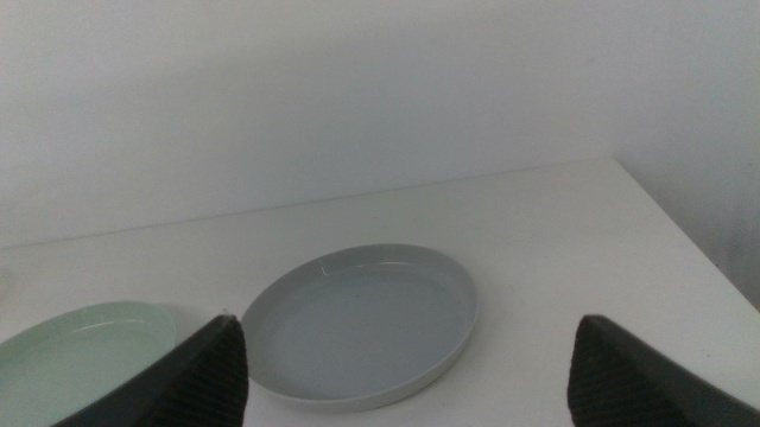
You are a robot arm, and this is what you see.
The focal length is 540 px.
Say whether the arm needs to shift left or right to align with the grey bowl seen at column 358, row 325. Left
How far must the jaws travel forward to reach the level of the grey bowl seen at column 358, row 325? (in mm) About 262 mm
